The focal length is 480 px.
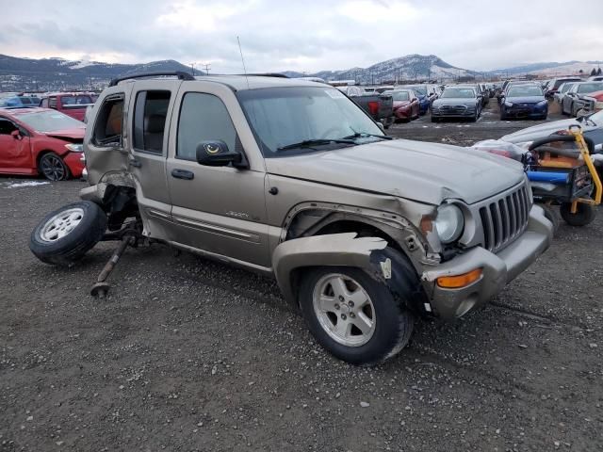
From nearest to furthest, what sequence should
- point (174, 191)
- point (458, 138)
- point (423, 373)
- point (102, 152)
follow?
point (423, 373)
point (174, 191)
point (102, 152)
point (458, 138)

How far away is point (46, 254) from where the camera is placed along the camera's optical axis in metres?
4.90

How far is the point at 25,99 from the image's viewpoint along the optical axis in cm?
2139

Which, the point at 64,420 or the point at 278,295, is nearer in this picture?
the point at 64,420

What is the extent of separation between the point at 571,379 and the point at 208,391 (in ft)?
7.51

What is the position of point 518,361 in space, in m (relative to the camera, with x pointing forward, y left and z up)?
(3.23, -1.46, -0.91)

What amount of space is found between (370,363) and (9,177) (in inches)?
450

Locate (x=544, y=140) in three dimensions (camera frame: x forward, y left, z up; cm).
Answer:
(535, -271, 95)

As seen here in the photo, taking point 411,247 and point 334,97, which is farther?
point 334,97

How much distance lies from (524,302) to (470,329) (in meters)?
0.72

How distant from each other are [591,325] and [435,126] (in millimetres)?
16138

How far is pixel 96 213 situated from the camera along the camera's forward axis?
5035 mm

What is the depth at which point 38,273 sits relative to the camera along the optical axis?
5.21m

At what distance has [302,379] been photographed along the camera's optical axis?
10.3 ft

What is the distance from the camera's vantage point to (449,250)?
2.81m

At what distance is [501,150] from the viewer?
568cm

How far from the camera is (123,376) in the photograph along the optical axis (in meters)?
3.26

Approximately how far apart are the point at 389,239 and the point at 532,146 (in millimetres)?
3250

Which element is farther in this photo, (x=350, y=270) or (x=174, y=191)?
(x=174, y=191)

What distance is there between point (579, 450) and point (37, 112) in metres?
12.3

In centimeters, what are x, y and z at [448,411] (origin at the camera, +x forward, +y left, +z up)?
(279, -86, -108)

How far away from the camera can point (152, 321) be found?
158 inches

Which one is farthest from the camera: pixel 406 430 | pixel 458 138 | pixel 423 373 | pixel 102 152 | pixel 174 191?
pixel 458 138
